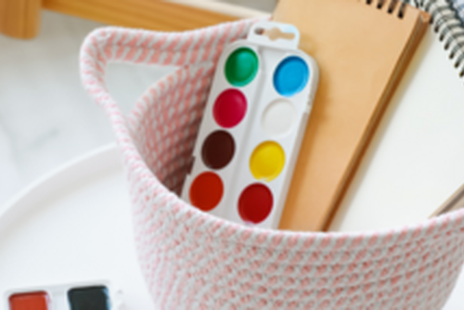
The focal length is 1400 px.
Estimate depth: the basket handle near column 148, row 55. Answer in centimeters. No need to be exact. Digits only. 95
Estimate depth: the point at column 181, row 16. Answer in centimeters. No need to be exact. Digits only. 114
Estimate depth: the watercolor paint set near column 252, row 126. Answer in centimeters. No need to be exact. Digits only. 97
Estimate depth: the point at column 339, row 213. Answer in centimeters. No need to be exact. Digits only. 97
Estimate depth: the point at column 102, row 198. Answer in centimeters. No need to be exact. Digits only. 110
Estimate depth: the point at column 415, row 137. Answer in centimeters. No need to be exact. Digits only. 91
